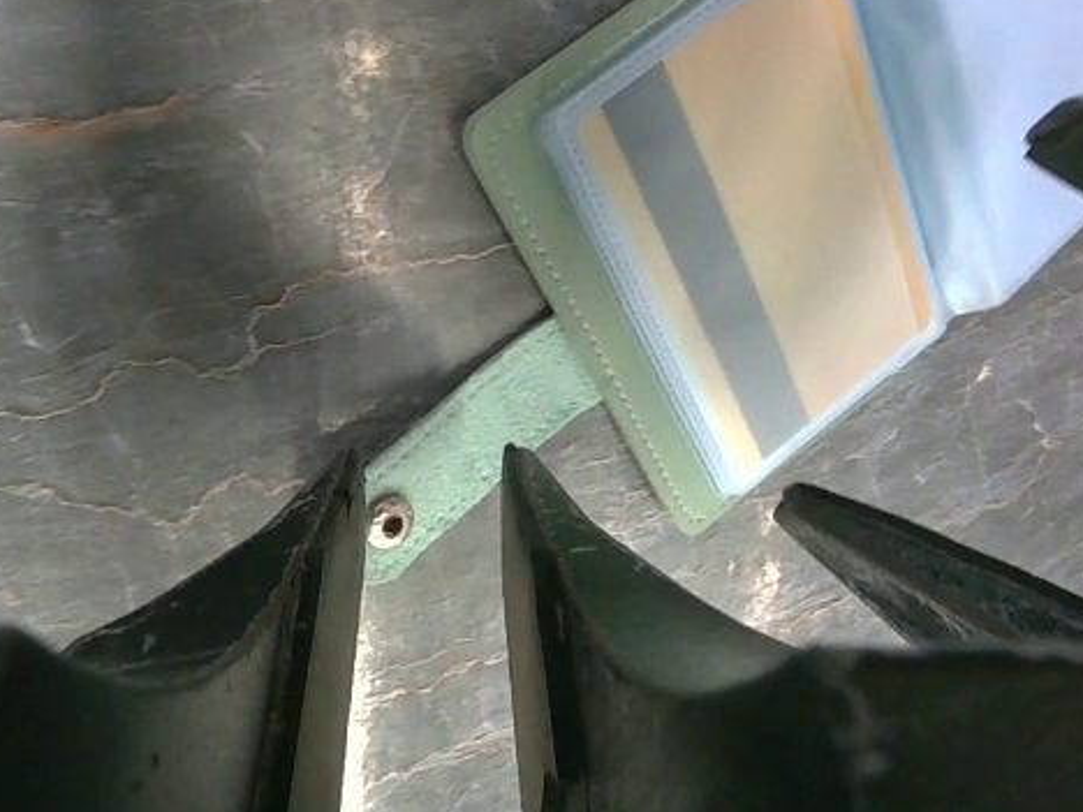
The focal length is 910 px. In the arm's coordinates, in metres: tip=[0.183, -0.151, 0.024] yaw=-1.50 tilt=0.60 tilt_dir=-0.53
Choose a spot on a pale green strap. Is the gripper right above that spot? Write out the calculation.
Pale green strap: at (503, 424)
Spot straight below the gripper: (396, 436)
Offset right in the image ~ 0.020 m
Offset up in the image ~ 0.000 m
Image right, in the arm's axes = (cos(yaw), sin(yaw)) = (cos(-1.50), sin(-1.50)) = (0.071, -0.997)
Image up, in the arm's axes = (-sin(yaw), cos(yaw)) = (0.997, 0.071)
Move = offset right * image right + offset up * image up = 0.020 * (0.071, -0.997) + 0.000 * (0.997, 0.071) = (0.001, -0.020) m
New position = tip + move = (0.183, -0.151) + (0.001, -0.020) = (0.184, -0.171) m
Distance to move = sqrt(0.001**2 + (-0.020)**2) = 0.02002 m
Lined up (within 0.02 m)? 0.02002 >= 0.02, so no
